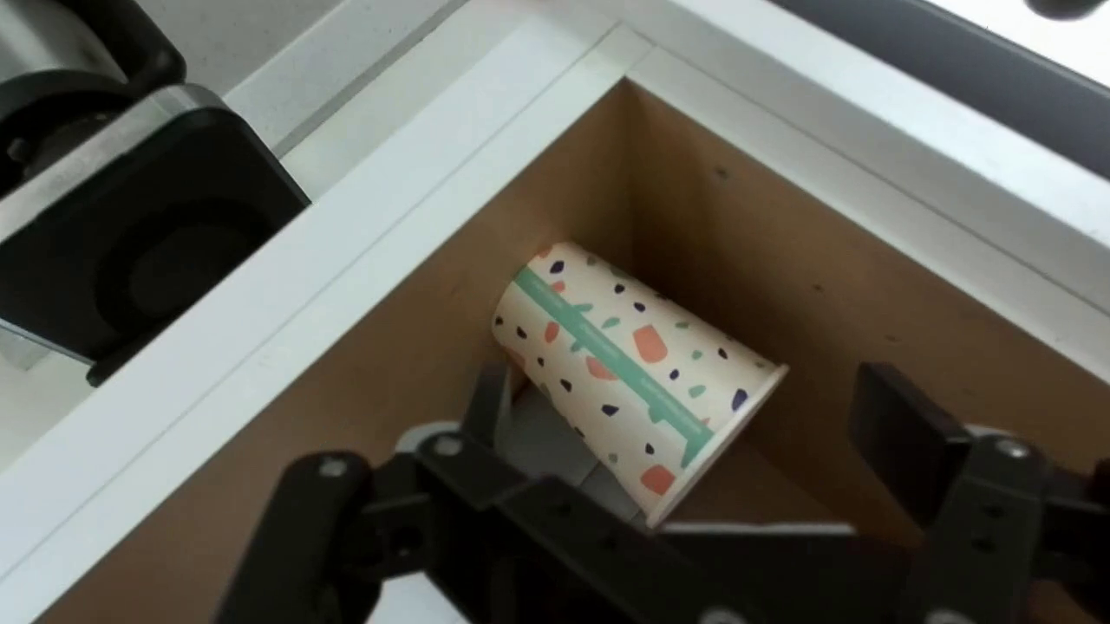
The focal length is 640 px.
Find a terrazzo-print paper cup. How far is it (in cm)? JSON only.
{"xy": [656, 386], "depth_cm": 24.0}
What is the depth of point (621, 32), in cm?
24.8
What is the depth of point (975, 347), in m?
0.207
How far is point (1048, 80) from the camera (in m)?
0.212
